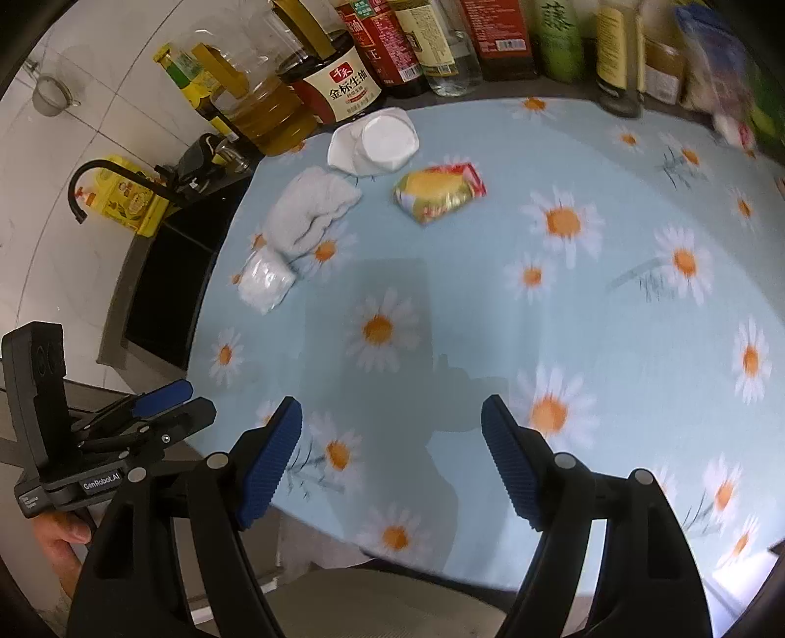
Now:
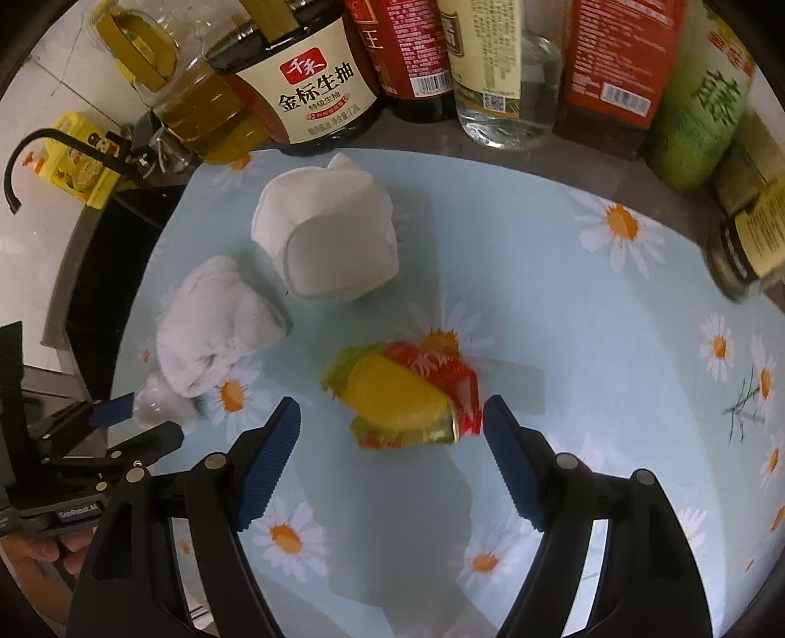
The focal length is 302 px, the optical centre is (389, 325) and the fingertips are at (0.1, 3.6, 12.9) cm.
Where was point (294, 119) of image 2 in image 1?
[339, 104]
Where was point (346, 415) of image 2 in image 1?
[409, 203]
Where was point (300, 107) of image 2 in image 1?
[342, 95]
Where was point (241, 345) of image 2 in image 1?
[334, 204]
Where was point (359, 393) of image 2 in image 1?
[414, 185]
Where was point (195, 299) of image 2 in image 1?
[302, 183]
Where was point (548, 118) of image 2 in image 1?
[478, 73]
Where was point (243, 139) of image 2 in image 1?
[293, 135]
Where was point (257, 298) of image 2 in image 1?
[342, 178]
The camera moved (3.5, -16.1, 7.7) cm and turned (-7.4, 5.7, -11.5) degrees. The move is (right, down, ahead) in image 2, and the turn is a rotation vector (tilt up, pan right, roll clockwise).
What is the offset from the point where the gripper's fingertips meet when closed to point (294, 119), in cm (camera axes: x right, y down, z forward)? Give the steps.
In image 1: (339, 104)
Lens distortion: too large to triangulate
Depth ≈ 16.0 cm
Right of the camera ≈ -6.3 cm
Down from the camera ≈ -13.8 cm
Offset = (right, down, depth) - fingertips = (-6.3, -13.8, 16.0) - (0.1, 3.6, 12.9) = (-6.4, -17.4, 3.1) cm
Between the fingers? no
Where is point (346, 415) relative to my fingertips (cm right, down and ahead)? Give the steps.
In image 1: (409, 203)
Lens distortion: small
Corrected for the turn = (409, 203) rotated by (7.4, -5.7, 11.5) degrees = (409, 160)
Shift in y = 160 - 415 = -255 px
Pixels from centre = 160 - 325 = -165 px
Depth = (focal length · move down - pixels from centre · move ahead) / shift = (302 · (-16.1) - (-165) · 7.7) / (-255) = (-4862.2 - (-1270.5)) / (-255) = -3591.7 / (-255) = 14.1 cm
Right of the camera ≈ -2.1 cm
Down from the camera ≈ 4.4 cm
Offset = (right, down, depth) - fingertips = (-2.1, 4.4, 14.1) - (0.1, 3.6, 12.9) = (-2.2, 0.8, 1.2) cm
Between the fingers? maybe
